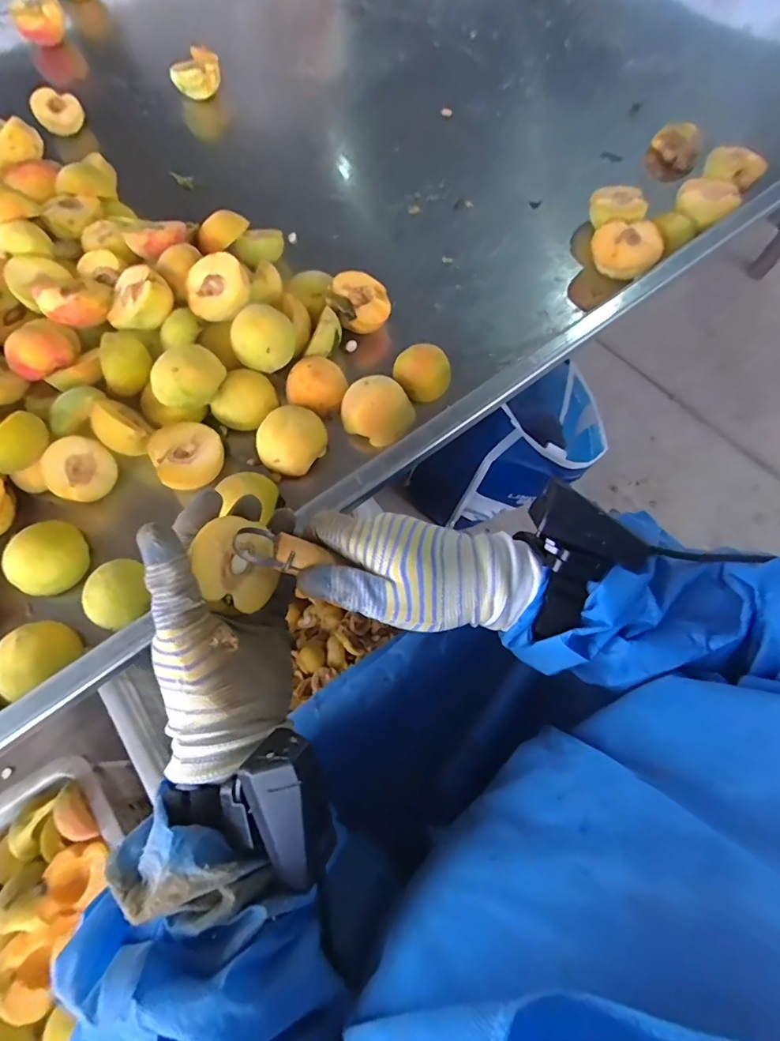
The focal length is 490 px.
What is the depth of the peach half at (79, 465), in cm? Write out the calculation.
Endpoints: (40, 469), (118, 469)
True size ≈ 7.0 cm
Size in the image = 118 - 40 = 78 px
Depth = focal length · true size / size in the image = 490 · 7.0 / 78 = 44.0 cm
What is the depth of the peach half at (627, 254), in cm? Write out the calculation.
Endpoints: (591, 249), (664, 249)
True size ≈ 8.0 cm
Size in the image = 664 - 591 = 73 px
Depth = focal length · true size / size in the image = 490 · 8.0 / 73 = 53.7 cm
